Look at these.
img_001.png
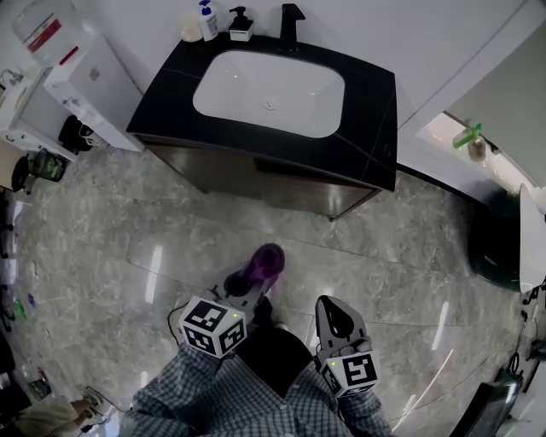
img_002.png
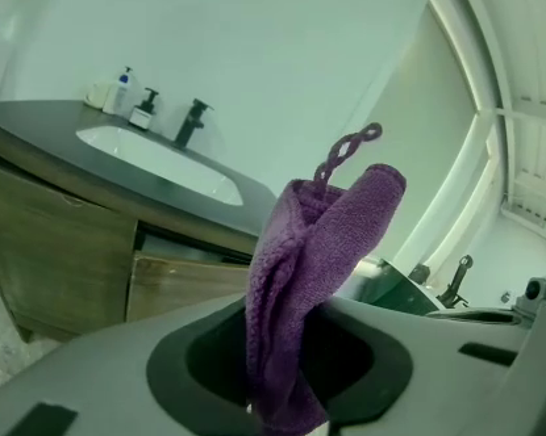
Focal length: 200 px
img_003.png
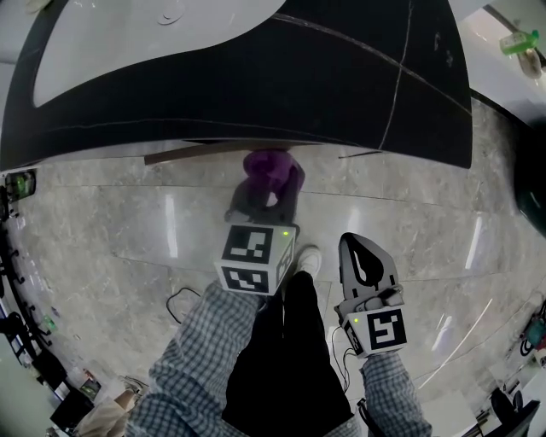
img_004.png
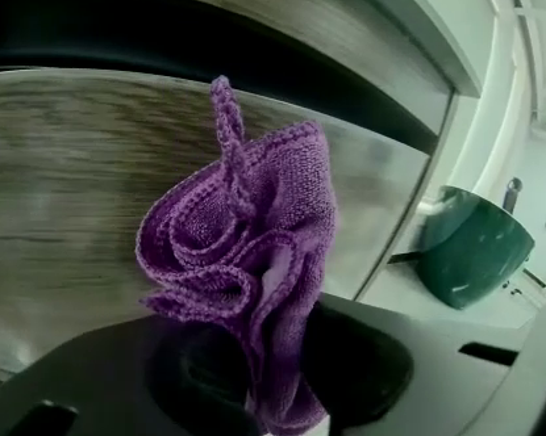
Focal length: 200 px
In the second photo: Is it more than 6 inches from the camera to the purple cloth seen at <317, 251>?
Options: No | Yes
No

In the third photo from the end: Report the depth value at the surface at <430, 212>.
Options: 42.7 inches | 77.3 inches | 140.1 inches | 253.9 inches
77.3 inches

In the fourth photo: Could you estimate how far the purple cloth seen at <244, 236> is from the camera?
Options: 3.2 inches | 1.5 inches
3.2 inches

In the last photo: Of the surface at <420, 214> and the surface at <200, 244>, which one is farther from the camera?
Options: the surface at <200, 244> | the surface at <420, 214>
the surface at <420, 214>

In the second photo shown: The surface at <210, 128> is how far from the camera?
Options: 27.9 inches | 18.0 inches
27.9 inches

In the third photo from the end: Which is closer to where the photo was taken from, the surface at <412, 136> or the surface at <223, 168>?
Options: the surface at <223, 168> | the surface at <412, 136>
the surface at <223, 168>

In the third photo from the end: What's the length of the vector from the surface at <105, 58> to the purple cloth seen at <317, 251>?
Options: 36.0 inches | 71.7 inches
36.0 inches

